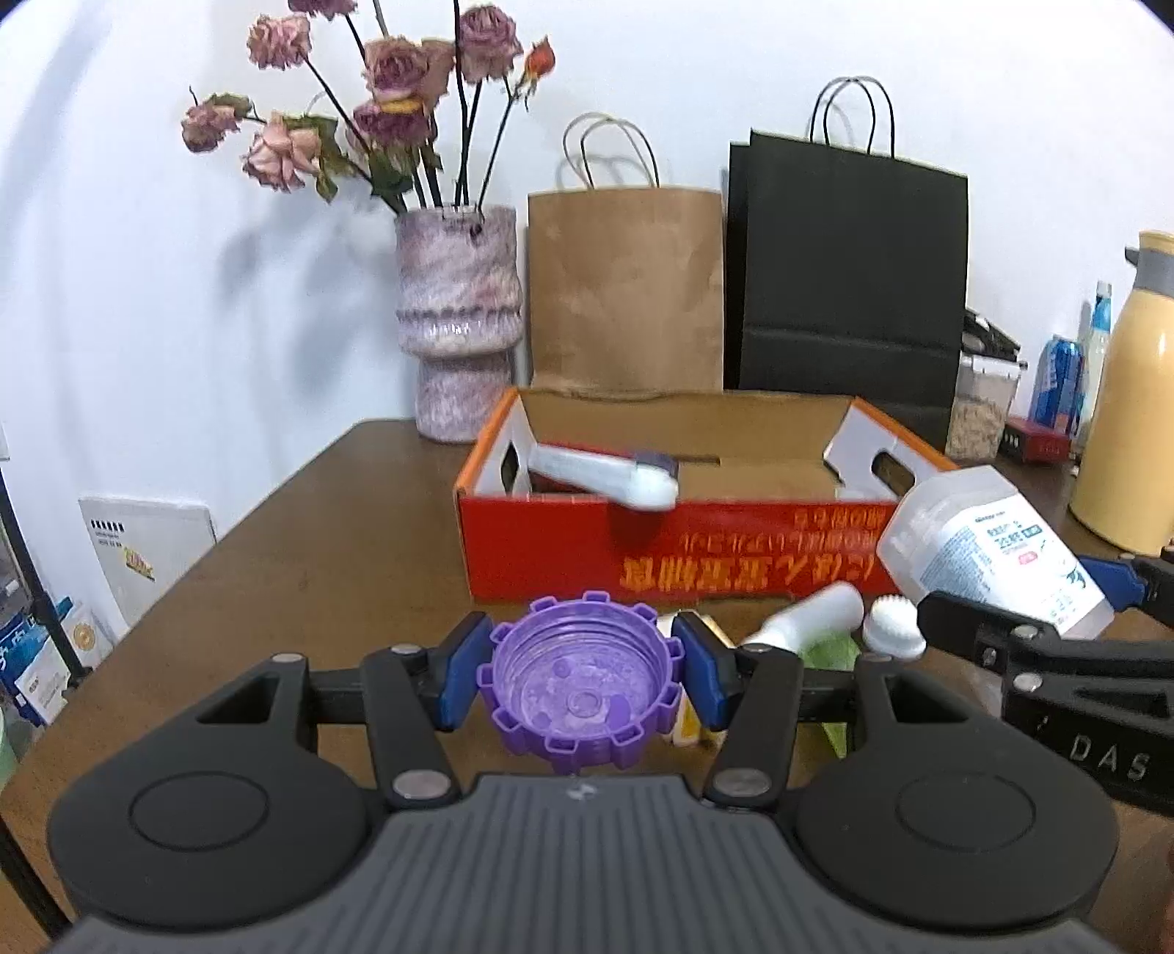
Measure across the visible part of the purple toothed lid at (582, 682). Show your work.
Real size ≈ 4.7 cm
Endpoints: (481, 694), (679, 672)
Size in pixels = √((679 - 481)² + (694 - 672)²) = 199 px
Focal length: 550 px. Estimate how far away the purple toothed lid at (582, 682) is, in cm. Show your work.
Depth = focal length · real size / size in pixels = 550 · 4.7 / 199 = 13.0 cm
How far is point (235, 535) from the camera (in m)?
0.37
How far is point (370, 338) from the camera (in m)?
0.62
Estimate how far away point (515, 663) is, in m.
0.14
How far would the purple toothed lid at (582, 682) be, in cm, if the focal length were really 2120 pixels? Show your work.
Depth = focal length · real size / size in pixels = 2120 · 4.7 / 199 = 50.1 cm
